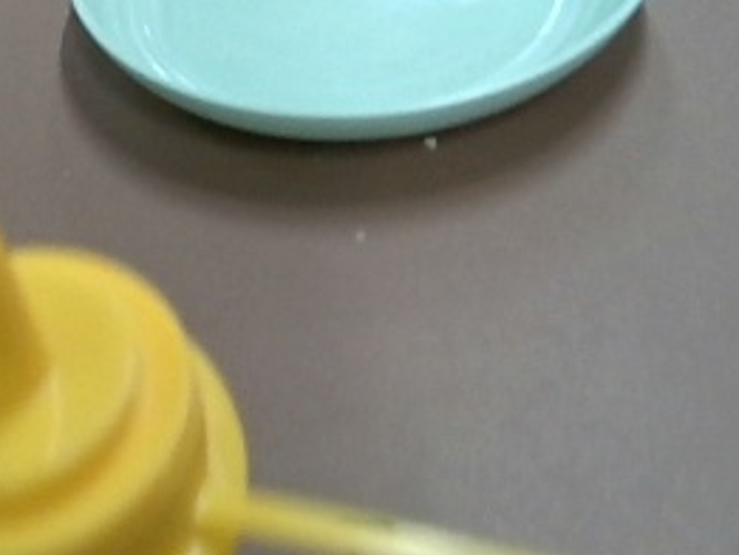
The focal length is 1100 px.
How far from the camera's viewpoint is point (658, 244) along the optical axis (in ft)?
1.00

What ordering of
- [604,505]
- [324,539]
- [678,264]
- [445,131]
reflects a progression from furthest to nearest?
[445,131] > [678,264] > [604,505] > [324,539]

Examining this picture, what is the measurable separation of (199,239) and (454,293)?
0.07 meters

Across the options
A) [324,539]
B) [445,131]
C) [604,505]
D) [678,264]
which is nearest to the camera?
[324,539]

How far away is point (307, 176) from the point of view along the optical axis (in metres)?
0.33

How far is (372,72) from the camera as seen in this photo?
34.4cm

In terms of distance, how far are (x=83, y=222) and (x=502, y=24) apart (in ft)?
0.48

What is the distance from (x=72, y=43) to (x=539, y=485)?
8.67 inches

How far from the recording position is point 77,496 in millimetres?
95

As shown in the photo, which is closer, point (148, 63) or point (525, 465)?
point (525, 465)

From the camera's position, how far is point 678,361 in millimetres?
283

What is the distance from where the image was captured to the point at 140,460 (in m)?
0.09

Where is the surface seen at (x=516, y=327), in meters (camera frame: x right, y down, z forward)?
(0.036, 0.012, 0.289)

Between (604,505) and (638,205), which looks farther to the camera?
(638,205)

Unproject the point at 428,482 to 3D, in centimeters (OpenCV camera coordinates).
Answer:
(1.3, 4.7, 26.3)

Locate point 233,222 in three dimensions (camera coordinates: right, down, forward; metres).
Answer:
(-0.039, -0.016, 0.314)

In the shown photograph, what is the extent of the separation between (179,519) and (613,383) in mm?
199

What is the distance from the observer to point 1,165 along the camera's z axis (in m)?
0.33

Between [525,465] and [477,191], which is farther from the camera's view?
[477,191]

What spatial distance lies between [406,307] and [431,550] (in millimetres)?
67

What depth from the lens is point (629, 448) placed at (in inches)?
10.53

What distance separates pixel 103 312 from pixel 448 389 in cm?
18.3

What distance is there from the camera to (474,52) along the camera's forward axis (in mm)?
347
